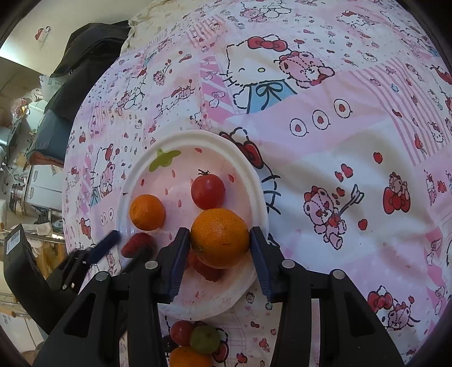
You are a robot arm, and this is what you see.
[INFO] depth reading for the small red tomato near (208, 187) (cm): 15.3
[INFO] estimated width of the small red tomato near (208, 187) (cm): 3.2
[INFO] the large round orange near (219, 233) to the small red tomato near (208, 187) straight line (cm): 5.7
[INFO] lens-to-large round orange near (219, 233) distance (cm): 10.5
